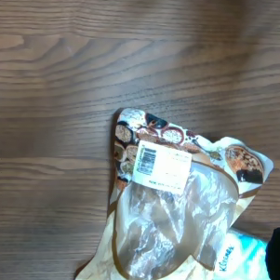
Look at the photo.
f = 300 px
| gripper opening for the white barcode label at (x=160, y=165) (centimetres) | 5 |
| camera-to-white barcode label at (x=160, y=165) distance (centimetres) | 27 |
